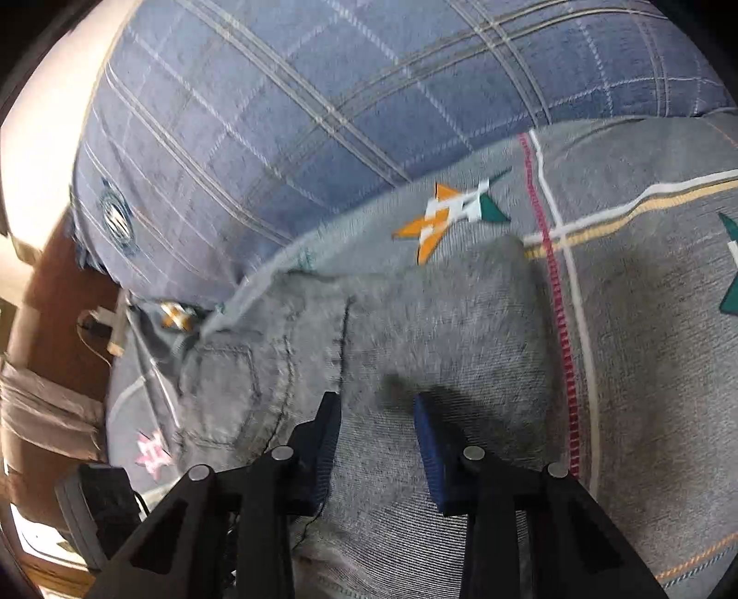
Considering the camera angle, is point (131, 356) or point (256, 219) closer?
point (256, 219)

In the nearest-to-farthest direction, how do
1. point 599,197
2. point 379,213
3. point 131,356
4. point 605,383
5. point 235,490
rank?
point 235,490
point 605,383
point 599,197
point 379,213
point 131,356

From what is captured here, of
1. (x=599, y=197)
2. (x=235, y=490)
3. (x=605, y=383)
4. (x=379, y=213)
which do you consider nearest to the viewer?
(x=235, y=490)

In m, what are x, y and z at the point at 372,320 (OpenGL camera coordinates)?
(0.000, 0.002, -0.174)

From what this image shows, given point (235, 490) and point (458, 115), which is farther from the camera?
point (458, 115)

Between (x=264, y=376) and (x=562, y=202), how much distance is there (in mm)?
271

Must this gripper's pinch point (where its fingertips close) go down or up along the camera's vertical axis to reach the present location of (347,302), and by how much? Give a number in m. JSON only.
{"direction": "up", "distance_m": 0.051}

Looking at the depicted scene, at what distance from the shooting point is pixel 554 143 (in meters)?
0.16

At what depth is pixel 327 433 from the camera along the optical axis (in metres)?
0.09

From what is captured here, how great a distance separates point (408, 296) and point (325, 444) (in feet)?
0.34

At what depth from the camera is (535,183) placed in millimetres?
161

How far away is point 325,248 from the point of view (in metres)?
0.28

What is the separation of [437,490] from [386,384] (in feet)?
0.28

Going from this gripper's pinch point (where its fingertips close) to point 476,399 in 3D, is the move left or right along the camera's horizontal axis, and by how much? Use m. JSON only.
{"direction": "right", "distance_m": 0.046}

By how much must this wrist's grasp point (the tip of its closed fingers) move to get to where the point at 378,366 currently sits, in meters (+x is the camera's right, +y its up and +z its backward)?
(0.002, 0.012, -0.031)

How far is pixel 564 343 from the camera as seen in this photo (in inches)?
4.65

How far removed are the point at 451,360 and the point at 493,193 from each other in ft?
0.44

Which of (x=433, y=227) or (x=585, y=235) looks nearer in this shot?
(x=585, y=235)

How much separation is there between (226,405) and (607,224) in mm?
353

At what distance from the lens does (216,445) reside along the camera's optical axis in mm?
248

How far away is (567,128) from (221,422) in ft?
1.42

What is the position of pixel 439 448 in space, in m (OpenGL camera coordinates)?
(0.020, -0.038, -0.079)

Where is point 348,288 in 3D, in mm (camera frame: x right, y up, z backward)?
(-18, 24, -198)

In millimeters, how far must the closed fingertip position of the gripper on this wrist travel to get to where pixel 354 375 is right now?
41

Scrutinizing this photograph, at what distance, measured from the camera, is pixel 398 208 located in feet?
0.79

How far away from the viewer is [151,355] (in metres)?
0.41

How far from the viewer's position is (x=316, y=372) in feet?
0.62
